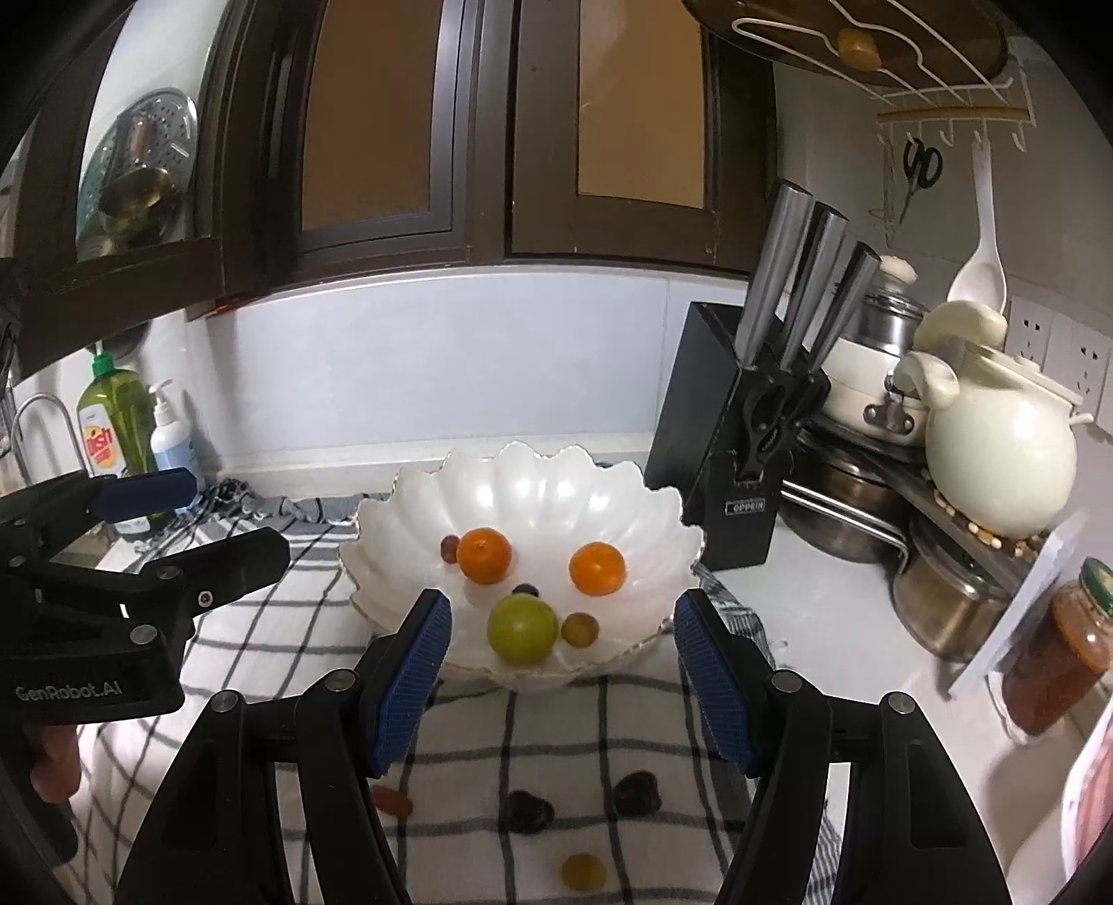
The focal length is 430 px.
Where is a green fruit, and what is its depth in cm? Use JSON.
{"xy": [523, 626], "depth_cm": 26.4}
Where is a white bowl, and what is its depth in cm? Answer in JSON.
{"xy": [550, 504], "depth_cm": 43.3}
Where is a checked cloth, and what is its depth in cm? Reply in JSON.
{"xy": [562, 746], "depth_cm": 23.1}
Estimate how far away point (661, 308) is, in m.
0.442
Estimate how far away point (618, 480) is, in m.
0.416
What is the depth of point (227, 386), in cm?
40.0
